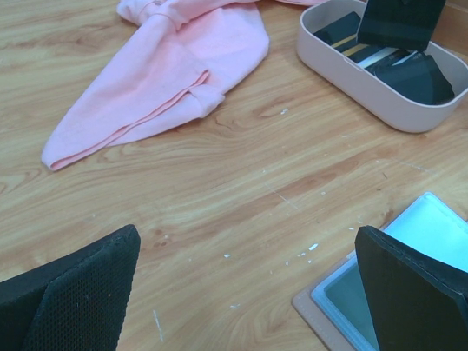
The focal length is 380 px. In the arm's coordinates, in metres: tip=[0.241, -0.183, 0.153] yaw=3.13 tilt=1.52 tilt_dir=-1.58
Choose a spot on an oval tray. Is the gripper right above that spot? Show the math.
Oval tray: pixel (387, 113)
Where the gripper would land: (238, 335)
Offset right in the picture ≈ 0.139 m
Offset up in the picture ≈ 0.209 m
Picture right, in the arm's axes = (cos(yaw), sin(yaw)) = (cos(3.13), sin(3.13)) = (-1.000, 0.012)
Picture up, in the arm's axes = (-sin(yaw), cos(yaw)) = (-0.012, -1.000)
Move = offset right · picture right + offset up · picture up = 0.139 · (-1.000, 0.012) + 0.209 · (-0.012, -1.000) = (-0.142, -0.207) m
Goal = tip + move = (0.241, -0.183) + (-0.142, -0.207) = (0.099, -0.390) m
Distance to move = √((-0.142)² + (-0.207)²) = 0.251 m
Lined up (within 0.02 m)? 0.251 ≥ 0.02, so no
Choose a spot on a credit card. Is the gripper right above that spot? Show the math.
Credit card: pixel (401, 17)
Where the gripper would land: (238, 335)
Offset right in the picture ≈ 0.150 m
Offset up in the picture ≈ 0.288 m
Picture right, in the arm's axes = (cos(yaw), sin(yaw)) = (cos(3.13), sin(3.13)) = (-1.000, 0.012)
Picture up, in the arm's axes = (-sin(yaw), cos(yaw)) = (-0.012, -1.000)
Move = offset right · picture right + offset up · picture up = 0.150 · (-1.000, 0.012) + 0.288 · (-0.012, -1.000) = (-0.153, -0.286) m
Goal = tip + move = (0.241, -0.183) + (-0.153, -0.286) = (0.088, -0.469) m
Distance to move = √((-0.153)² + (-0.286)²) = 0.324 m
Lined up (within 0.02 m)? 0.324 ≥ 0.02, so no
